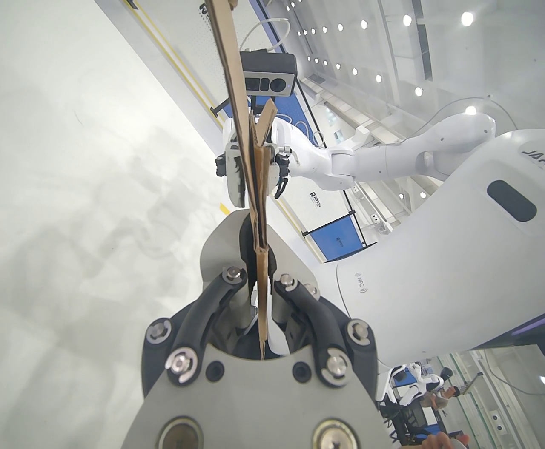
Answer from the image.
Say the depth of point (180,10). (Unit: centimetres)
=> 203
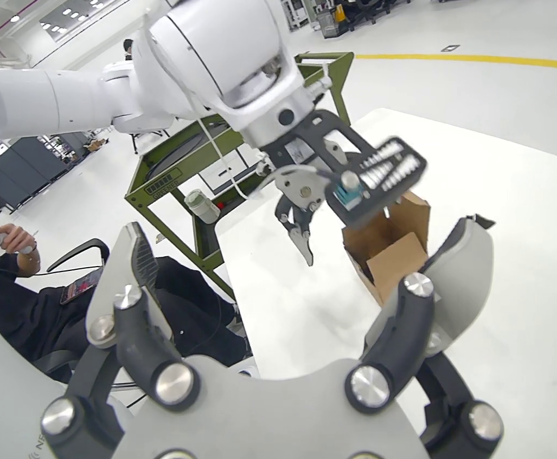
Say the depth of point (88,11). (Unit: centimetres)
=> 477
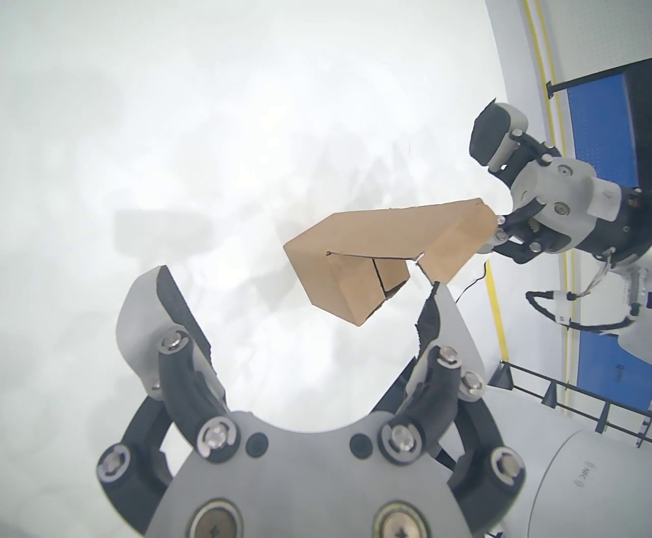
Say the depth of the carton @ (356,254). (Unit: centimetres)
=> 17
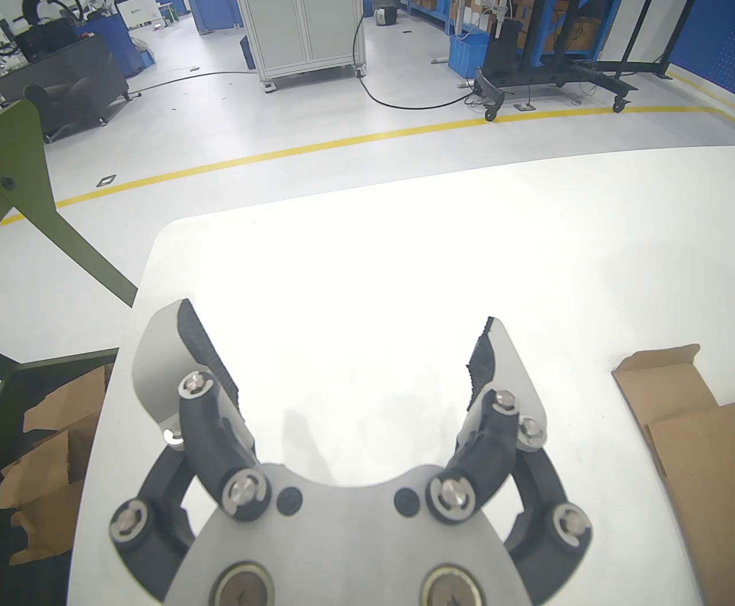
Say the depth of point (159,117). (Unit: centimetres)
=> 251
